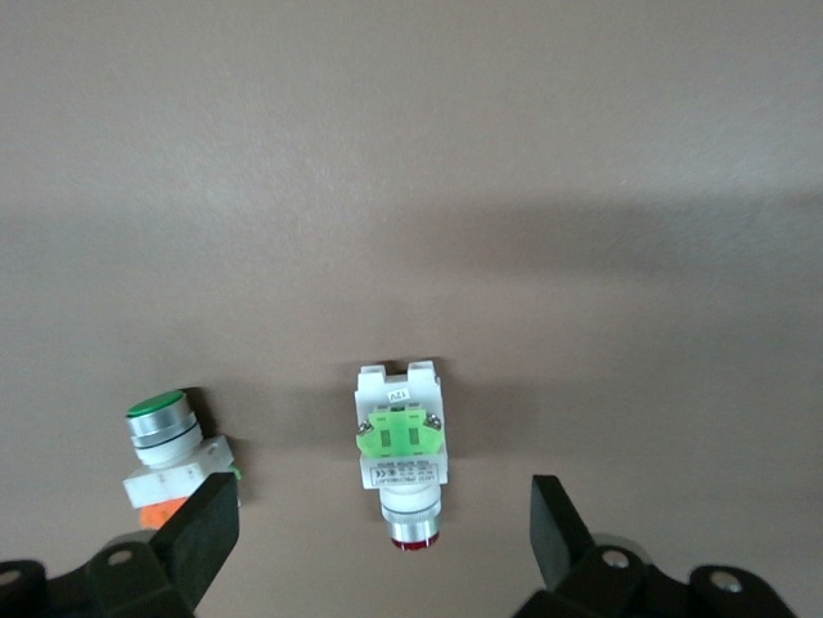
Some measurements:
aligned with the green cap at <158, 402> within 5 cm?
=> no
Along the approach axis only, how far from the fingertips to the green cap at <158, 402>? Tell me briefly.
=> The green cap at <158, 402>: 6.0 cm.
